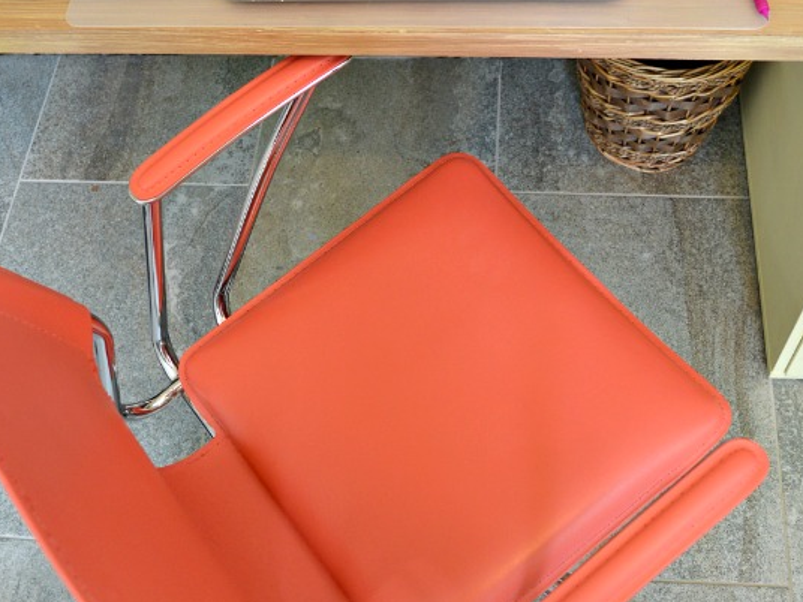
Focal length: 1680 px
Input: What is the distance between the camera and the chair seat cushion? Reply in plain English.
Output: Relative to the camera, the chair seat cushion sits at a depth of 1.64 metres.
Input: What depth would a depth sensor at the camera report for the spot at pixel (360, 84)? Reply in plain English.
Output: The camera depth at the spot at pixel (360, 84) is 2.45 metres.
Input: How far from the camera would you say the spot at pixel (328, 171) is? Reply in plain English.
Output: Seen from the camera, the spot at pixel (328, 171) lies at a depth of 2.36 metres.
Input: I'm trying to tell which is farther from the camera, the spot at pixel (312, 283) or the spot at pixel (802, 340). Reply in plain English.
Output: Ranking the spot at pixel (312, 283) and the spot at pixel (802, 340) by depth, the farther comes out as the spot at pixel (802, 340).
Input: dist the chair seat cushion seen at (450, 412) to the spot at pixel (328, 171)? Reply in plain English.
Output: The distance of the chair seat cushion seen at (450, 412) from the spot at pixel (328, 171) is about 0.78 metres.
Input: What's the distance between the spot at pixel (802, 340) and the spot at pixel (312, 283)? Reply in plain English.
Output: Straight-line distance, the spot at pixel (802, 340) to the spot at pixel (312, 283): 0.66 metres.
